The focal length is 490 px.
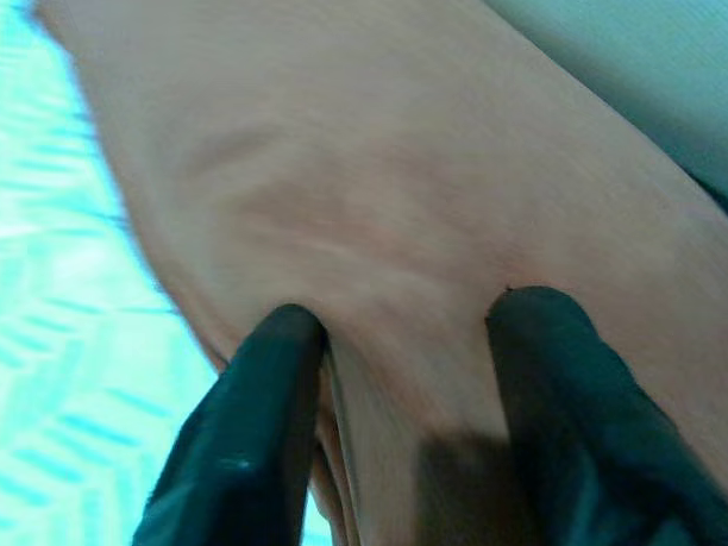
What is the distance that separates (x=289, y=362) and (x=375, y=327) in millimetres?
26

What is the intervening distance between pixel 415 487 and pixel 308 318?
3.8 cm

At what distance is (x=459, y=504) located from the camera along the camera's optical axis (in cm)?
8.4

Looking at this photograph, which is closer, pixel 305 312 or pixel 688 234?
pixel 305 312

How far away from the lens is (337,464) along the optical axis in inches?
3.82

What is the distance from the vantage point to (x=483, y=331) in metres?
0.097

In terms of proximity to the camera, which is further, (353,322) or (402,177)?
(402,177)

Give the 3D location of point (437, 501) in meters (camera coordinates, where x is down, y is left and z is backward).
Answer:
(0.041, -0.013, -0.086)

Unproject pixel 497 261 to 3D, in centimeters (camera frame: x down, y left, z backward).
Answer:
(-0.3, -3.0, -10.6)

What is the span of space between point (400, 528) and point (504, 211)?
72 millimetres

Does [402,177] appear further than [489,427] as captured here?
Yes

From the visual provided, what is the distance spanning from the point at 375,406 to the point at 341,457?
1.3 cm

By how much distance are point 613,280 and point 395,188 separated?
0.053 m

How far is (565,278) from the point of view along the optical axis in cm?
10.5

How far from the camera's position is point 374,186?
11.7 centimetres

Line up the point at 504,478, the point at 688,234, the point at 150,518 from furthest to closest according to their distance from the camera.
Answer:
the point at 688,234 > the point at 504,478 > the point at 150,518

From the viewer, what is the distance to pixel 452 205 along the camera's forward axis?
0.113 m

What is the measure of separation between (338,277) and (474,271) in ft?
0.096

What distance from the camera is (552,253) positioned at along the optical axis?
0.355ft

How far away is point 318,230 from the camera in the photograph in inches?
4.47

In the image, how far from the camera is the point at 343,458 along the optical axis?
0.317ft

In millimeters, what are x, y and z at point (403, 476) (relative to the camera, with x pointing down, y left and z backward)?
(39, -8, -91)

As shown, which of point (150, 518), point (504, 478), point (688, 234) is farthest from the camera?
point (688, 234)
